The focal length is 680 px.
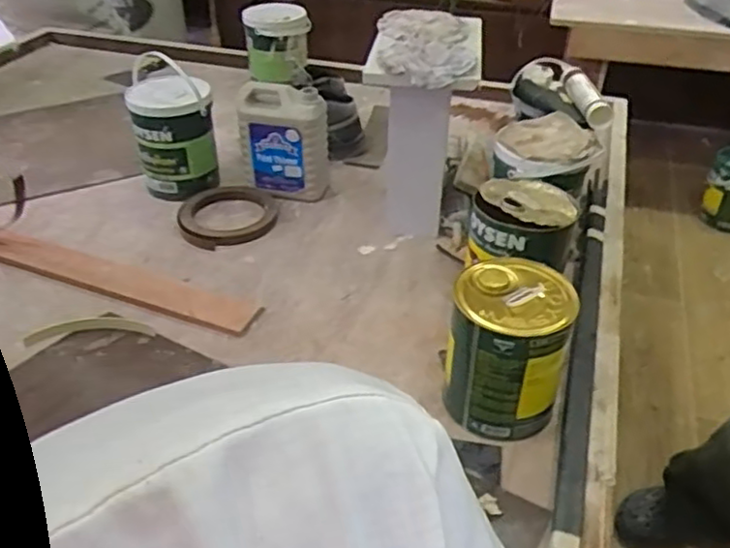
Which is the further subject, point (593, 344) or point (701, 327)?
point (701, 327)

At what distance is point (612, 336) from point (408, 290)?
36.0 centimetres

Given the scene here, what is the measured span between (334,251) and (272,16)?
31.73 inches

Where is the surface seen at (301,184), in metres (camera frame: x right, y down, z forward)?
(-0.135, -0.190, 1.451)

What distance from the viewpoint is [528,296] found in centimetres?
89.4

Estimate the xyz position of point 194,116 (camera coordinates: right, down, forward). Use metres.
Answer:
(-0.352, -0.325, 1.408)

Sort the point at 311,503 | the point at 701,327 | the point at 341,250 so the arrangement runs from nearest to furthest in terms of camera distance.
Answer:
the point at 311,503 → the point at 341,250 → the point at 701,327

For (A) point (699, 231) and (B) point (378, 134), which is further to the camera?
(A) point (699, 231)

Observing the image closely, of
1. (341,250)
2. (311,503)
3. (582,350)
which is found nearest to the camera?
(311,503)

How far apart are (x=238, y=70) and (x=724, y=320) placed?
1.586 m

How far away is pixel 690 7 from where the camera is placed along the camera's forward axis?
77.07 inches

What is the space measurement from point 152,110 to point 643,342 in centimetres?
122.9

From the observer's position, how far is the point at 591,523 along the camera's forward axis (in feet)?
2.651

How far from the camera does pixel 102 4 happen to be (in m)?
2.436

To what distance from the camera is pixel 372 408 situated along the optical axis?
8.13 inches

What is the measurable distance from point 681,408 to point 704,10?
1.180 meters

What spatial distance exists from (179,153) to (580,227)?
828mm

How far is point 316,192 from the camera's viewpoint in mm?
1478

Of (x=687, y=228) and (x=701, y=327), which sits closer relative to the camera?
(x=701, y=327)

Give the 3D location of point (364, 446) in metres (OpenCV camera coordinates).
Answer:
(0.000, 0.050, 0.199)

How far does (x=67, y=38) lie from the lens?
2404 millimetres

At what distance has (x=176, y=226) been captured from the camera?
1.409 m

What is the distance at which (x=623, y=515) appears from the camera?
48.32 inches
